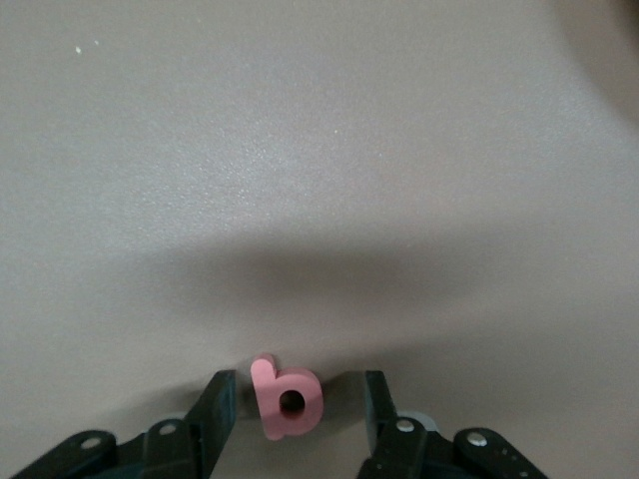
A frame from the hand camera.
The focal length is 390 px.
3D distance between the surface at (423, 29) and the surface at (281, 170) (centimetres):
8.1
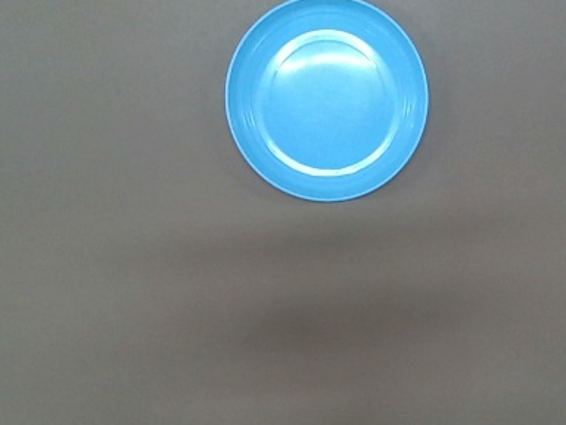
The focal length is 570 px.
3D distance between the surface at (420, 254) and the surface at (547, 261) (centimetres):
13.9
